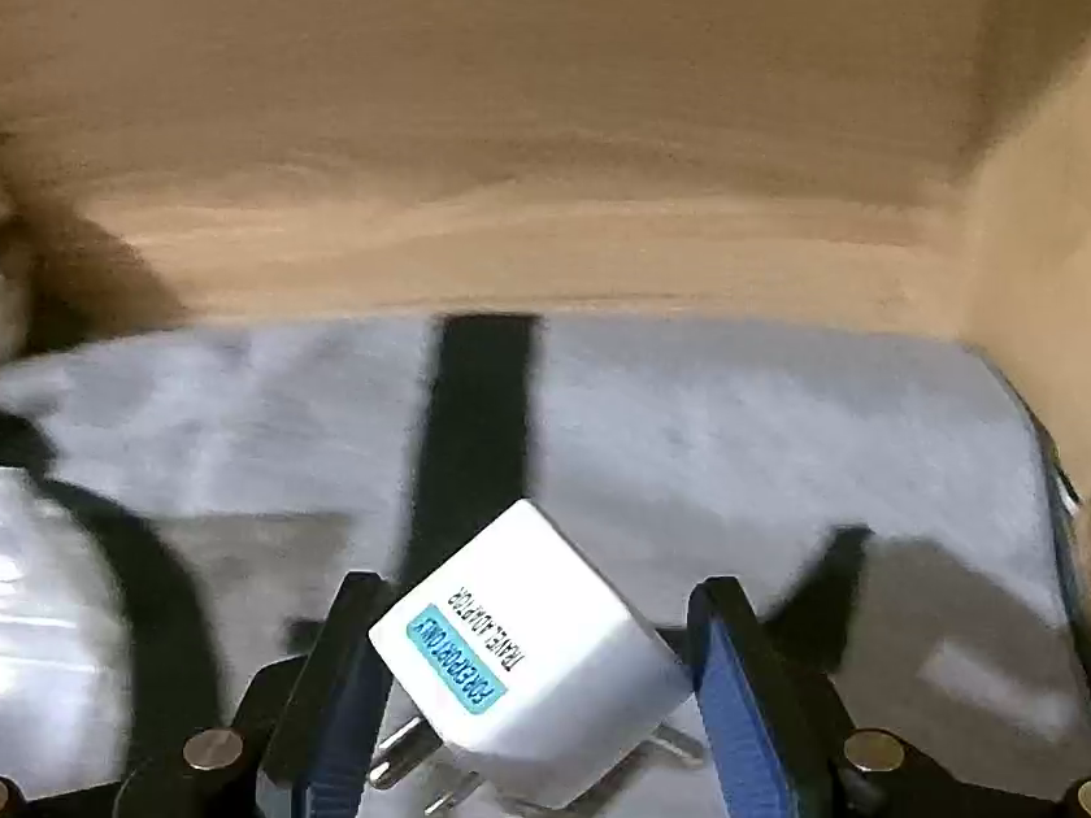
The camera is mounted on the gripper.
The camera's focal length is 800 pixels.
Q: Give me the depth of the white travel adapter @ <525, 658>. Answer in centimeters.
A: 9.5cm
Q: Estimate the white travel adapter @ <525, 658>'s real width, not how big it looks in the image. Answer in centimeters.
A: 2.9cm
